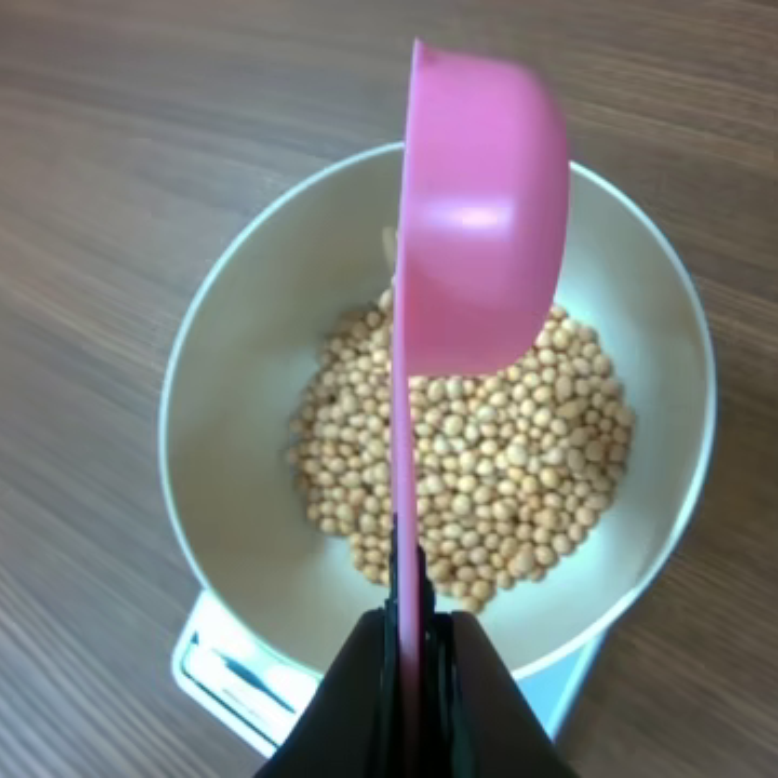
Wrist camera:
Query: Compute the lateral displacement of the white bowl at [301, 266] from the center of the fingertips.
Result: Estimate: 4.5 centimeters left.
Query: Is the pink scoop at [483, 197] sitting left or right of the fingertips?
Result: Right, judging by the image.
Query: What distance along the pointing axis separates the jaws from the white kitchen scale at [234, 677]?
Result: About 13.9 centimeters.
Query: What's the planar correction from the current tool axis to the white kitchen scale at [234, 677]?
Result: Go 7.7 centimeters left and 15.6 centimeters down.
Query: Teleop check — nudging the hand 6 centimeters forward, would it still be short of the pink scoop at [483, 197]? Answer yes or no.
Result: No.
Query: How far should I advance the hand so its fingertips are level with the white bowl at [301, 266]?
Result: About 17.9 centimeters.
